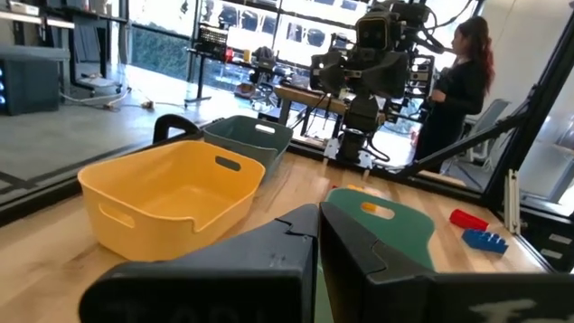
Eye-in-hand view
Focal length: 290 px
For the point at (289, 41) versus the point at (7, 130), the deeper object is the point at (289, 41).
The point at (277, 32) sits 3.73 m from the camera.
Of the point at (406, 235) and the point at (257, 81), the shallower in depth is the point at (406, 235).
The estimated depth of the point at (124, 145) from the camera is 2.37 m.
The point at (9, 121) sits 2.30 m from the camera.
